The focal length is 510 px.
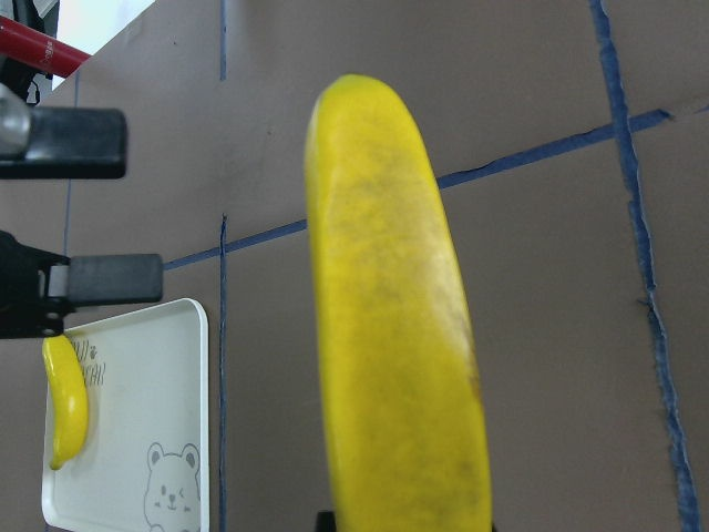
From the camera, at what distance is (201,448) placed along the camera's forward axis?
0.531 metres

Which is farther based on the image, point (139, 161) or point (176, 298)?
point (139, 161)

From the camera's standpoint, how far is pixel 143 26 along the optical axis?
2.468 ft

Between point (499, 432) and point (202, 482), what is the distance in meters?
0.326

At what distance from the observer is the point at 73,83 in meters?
0.891

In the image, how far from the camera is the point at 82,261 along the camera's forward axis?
0.994ft

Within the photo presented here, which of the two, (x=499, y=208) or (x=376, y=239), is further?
(x=499, y=208)

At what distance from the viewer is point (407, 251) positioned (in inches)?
4.79

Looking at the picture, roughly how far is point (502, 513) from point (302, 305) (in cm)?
23.7

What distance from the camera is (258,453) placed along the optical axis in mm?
484

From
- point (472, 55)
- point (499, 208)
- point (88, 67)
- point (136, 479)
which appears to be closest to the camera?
point (499, 208)

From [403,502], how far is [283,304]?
15.54 inches

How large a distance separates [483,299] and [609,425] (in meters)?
0.110

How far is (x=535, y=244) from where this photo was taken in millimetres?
346

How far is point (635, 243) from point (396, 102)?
22.8 cm

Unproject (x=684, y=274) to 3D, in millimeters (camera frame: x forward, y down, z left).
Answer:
(291, 6, -187)

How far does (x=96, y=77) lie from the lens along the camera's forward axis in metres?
0.830

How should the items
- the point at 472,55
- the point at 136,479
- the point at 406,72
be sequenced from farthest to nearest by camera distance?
the point at 136,479 → the point at 406,72 → the point at 472,55

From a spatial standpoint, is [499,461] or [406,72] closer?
[499,461]

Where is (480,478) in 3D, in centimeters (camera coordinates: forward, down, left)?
(11.0, 4.6, -2.7)

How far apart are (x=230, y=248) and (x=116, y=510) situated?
356 mm

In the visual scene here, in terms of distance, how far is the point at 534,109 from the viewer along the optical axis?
36.0 cm

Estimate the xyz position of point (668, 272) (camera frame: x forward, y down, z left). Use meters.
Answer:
(0.296, 0.005, -0.181)
